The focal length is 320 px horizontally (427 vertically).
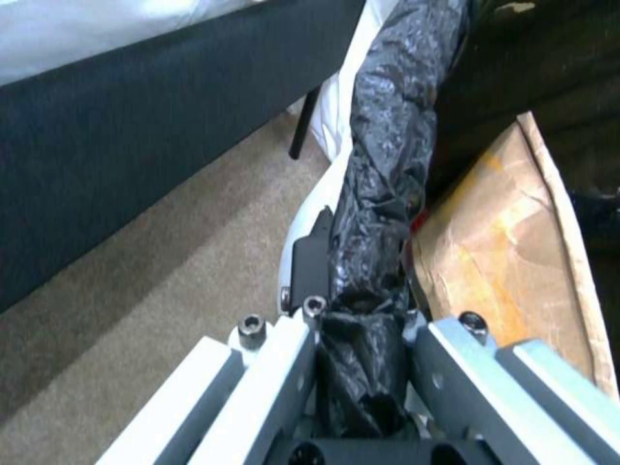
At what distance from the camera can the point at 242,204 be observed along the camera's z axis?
0.658 m

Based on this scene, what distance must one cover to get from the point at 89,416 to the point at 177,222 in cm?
26.8

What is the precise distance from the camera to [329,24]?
482 millimetres

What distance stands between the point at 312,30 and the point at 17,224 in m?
0.374

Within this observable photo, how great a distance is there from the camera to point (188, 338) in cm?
51.5

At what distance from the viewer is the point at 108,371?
458 mm

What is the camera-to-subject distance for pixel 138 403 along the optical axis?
454 mm

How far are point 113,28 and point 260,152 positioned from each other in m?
0.519

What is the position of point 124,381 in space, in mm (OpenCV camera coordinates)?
(-269, 166, 460)

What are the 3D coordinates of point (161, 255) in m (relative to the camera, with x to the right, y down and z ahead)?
(-0.262, 0.034, 0.560)

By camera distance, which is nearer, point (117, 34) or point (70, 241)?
point (117, 34)

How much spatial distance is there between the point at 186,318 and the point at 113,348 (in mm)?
108

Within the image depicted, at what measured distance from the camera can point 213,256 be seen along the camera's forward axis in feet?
1.937

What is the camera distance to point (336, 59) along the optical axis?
0.576m

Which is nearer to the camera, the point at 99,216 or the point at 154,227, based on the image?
the point at 99,216

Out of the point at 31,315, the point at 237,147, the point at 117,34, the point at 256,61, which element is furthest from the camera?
the point at 237,147

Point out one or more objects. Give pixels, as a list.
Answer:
- brown cardboard tray (510, 239)
- crinkled bag (387, 161)

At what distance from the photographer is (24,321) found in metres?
0.451
